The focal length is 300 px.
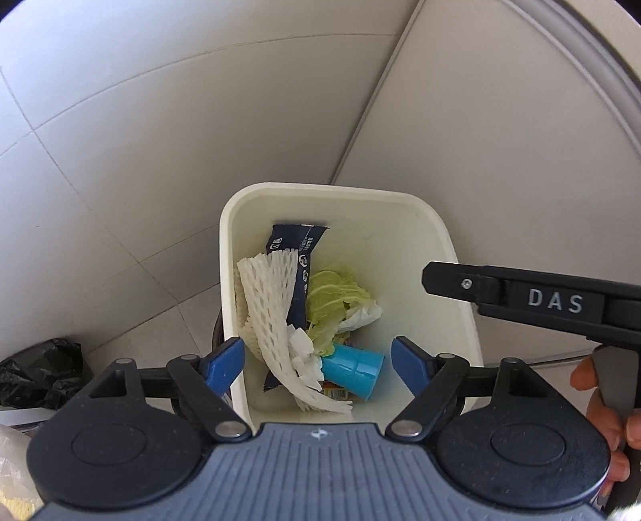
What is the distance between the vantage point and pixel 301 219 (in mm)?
255

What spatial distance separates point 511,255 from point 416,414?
225 mm

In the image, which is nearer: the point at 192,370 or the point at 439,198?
the point at 192,370

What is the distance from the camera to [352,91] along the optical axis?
26.0 centimetres

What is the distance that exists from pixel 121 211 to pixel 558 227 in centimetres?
37.2

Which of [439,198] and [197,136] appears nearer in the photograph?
[197,136]

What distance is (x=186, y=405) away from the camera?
2.64 inches

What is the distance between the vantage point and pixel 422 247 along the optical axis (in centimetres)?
26.7

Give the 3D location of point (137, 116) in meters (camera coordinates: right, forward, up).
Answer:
(-0.125, 0.155, 0.105)

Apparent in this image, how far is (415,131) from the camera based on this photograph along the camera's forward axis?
0.251 metres

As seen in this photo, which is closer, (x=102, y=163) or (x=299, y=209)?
(x=102, y=163)

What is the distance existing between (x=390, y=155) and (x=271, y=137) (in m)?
0.127

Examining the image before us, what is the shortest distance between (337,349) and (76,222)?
0.290 meters

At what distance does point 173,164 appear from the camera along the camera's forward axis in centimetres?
22.1

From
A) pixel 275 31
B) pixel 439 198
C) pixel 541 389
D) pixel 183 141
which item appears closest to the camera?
pixel 541 389

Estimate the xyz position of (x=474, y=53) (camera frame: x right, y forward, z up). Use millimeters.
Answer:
(118, 155, 164)

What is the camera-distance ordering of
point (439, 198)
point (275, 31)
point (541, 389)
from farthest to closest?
1. point (439, 198)
2. point (275, 31)
3. point (541, 389)

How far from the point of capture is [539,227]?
0.189 m

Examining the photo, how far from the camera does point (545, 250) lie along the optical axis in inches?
7.55

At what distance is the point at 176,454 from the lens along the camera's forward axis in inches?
1.88

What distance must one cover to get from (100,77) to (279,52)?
12.9cm

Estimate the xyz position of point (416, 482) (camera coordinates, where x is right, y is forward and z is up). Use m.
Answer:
(0.019, 0.044, -0.041)

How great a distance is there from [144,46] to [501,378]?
0.757 feet
